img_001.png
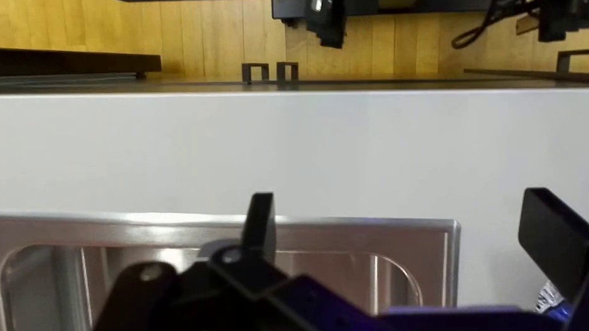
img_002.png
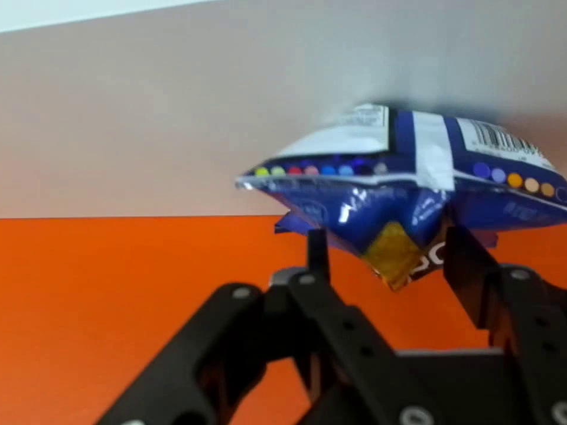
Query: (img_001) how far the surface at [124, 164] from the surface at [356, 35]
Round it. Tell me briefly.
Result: That's roughly 0.94 m.
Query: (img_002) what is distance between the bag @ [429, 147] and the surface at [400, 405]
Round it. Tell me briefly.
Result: approx 0.11 m
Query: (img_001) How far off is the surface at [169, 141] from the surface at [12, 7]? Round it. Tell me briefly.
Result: They're about 1.29 m apart.
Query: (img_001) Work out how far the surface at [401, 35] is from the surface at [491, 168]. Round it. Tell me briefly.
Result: 0.92 m
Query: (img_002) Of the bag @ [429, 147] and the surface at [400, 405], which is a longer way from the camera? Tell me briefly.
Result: The farther one is the bag @ [429, 147].
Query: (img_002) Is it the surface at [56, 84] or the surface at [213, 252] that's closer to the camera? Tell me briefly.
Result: The surface at [56, 84] is nearer the lens.
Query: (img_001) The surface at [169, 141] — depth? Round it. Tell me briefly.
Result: The depth is 0.42 m.
